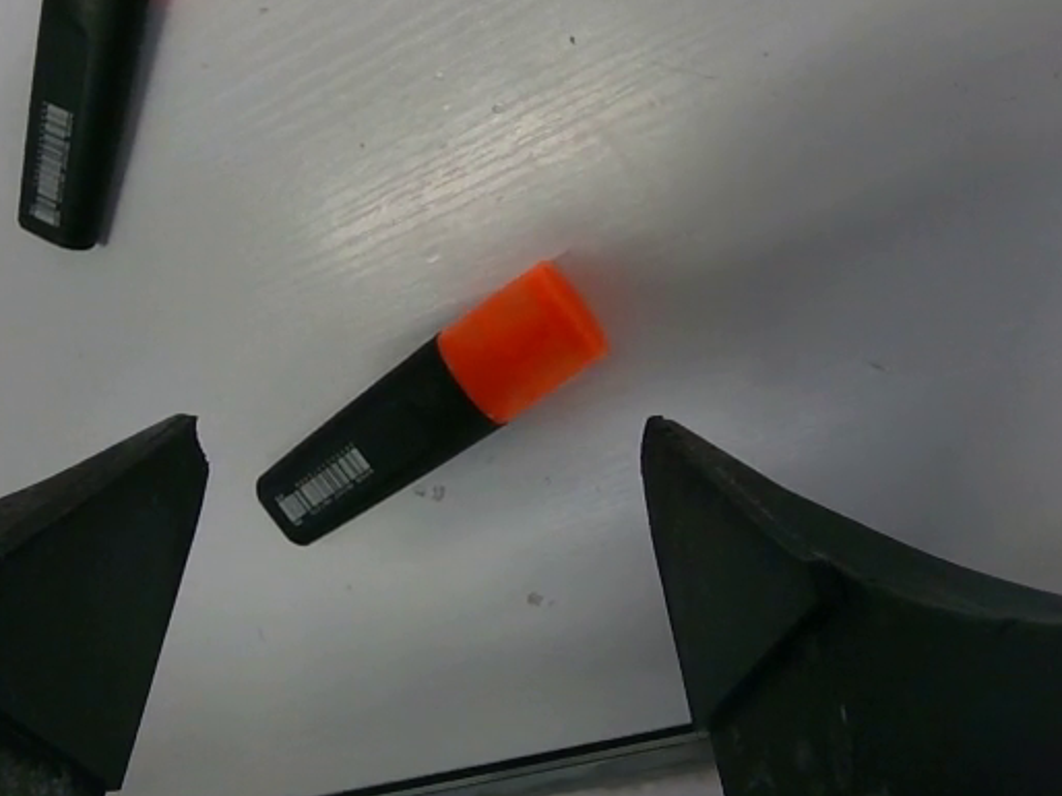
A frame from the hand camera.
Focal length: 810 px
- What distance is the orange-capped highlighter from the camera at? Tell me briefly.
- Roughly 18.3 cm.
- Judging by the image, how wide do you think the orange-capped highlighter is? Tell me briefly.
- About 2.6 cm.
